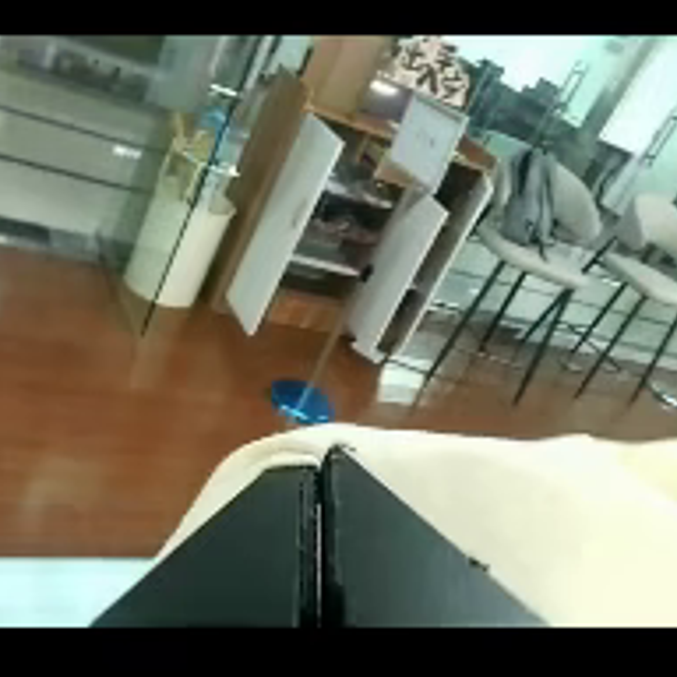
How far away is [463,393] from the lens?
12.074 ft

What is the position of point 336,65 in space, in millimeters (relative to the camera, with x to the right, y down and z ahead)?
(-6, -917, 2842)

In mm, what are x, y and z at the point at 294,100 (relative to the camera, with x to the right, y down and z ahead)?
(-147, -797, 2836)

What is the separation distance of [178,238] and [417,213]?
87.7 centimetres

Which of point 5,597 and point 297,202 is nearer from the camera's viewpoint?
point 5,597

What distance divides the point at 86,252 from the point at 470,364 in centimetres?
181.3

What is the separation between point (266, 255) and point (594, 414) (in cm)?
201.7

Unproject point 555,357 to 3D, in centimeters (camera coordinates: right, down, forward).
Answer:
(116.6, 10.5, 456.5)

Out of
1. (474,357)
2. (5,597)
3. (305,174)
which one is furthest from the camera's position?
(474,357)

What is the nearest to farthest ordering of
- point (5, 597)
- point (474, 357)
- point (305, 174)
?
point (5, 597), point (305, 174), point (474, 357)

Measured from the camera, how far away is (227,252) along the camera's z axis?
10.193ft

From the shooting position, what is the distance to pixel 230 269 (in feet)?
10.202

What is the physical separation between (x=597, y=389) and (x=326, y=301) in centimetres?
182.2

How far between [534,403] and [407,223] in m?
1.241

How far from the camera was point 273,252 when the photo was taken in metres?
2.959

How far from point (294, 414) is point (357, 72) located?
1.188 metres

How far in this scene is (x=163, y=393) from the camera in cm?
268.0

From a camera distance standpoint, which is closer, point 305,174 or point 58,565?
point 58,565

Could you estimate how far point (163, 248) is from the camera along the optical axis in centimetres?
299.8

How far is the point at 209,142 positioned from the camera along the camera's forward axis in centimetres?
287.8

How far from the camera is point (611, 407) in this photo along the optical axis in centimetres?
433.2

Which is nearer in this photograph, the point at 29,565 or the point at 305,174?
the point at 29,565

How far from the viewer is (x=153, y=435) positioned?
8.115 ft
